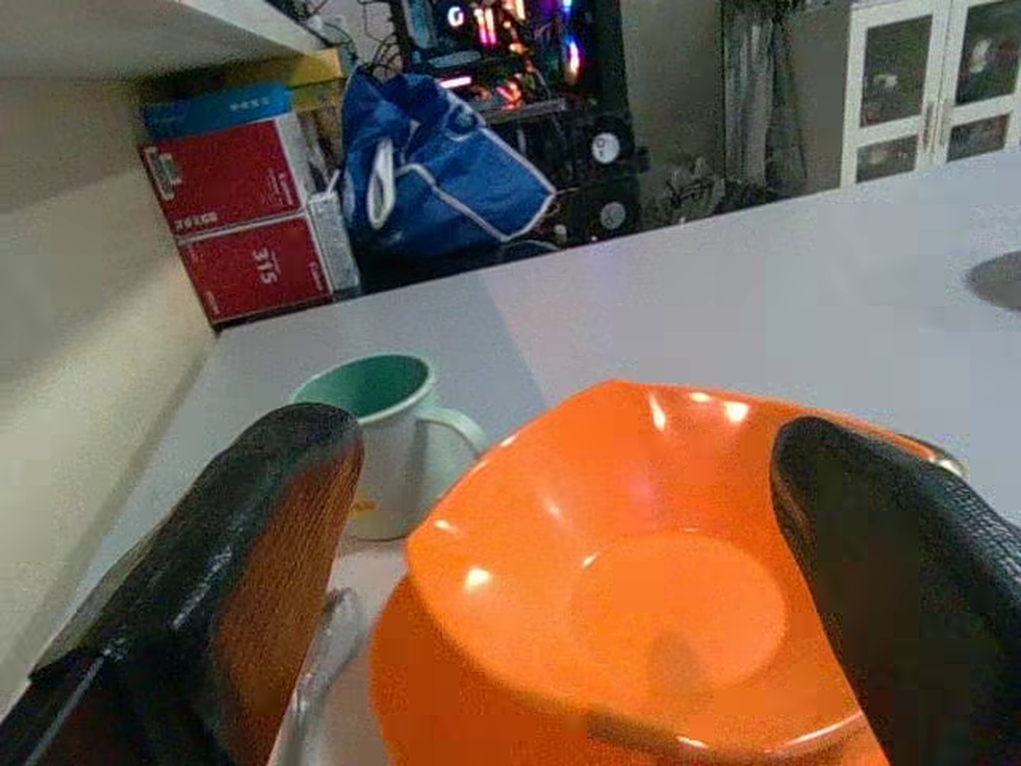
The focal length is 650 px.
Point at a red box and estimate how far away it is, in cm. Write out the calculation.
Pixel: (260, 267)
Opposite edges: (194, 284), (319, 253)
Apparent span = √((319 - 194)² + (284 - 253)²) = 129 px
Actual span ≈ 14.7 cm
Depth = focal length · actual span / apparent span = 650 · 14.7 / 129 = 74.1 cm
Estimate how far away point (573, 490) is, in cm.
30.8
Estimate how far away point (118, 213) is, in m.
0.61
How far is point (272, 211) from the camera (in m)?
0.73
